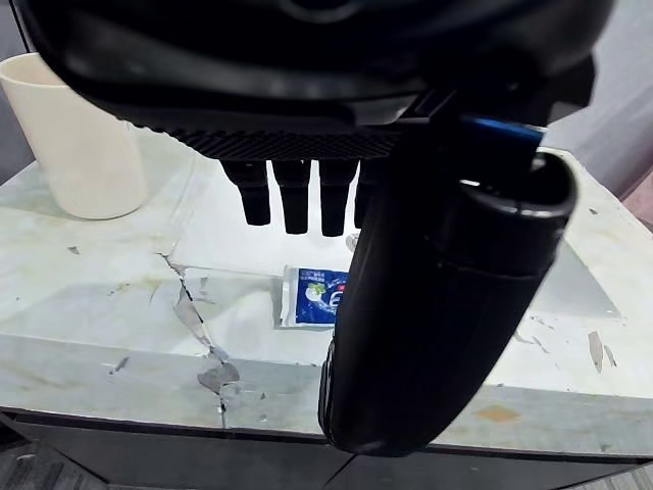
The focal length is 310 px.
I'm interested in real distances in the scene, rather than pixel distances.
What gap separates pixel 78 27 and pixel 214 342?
0.677ft

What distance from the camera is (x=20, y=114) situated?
21.1 centimetres

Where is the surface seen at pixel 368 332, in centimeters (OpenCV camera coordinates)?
(0.5, 1.3, 5.5)

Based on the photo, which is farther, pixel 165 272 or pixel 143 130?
pixel 143 130

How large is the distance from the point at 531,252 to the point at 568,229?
0.454 metres

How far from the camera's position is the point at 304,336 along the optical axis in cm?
23.0

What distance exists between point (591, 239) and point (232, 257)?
42.8cm

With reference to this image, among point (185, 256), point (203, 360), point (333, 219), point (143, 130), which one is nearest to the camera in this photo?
point (333, 219)

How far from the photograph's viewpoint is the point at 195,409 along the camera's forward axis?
272mm

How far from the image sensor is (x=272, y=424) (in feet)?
0.968

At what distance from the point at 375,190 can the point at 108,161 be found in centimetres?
29.0

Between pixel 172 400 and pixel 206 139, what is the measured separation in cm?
26.3

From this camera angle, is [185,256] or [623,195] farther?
[623,195]

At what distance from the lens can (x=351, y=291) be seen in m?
0.065

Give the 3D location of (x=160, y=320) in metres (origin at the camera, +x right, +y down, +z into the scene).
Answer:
(-0.130, 0.045, 0.223)

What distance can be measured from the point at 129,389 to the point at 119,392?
0.011m

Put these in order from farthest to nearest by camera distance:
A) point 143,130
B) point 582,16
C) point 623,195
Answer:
1. point 623,195
2. point 143,130
3. point 582,16

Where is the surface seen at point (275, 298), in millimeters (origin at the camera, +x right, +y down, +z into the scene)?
(-53, 33, 251)

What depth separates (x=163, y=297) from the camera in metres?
0.237

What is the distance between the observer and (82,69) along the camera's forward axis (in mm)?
45

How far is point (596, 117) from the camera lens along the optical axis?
57.7 centimetres

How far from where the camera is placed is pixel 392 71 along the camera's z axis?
1.74 inches

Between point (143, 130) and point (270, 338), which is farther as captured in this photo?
point (143, 130)
